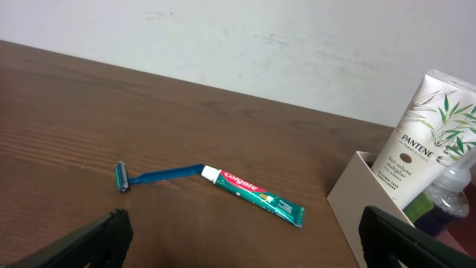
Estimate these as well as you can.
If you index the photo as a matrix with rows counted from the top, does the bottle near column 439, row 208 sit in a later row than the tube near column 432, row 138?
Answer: yes
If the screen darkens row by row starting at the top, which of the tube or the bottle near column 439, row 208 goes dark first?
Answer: the tube
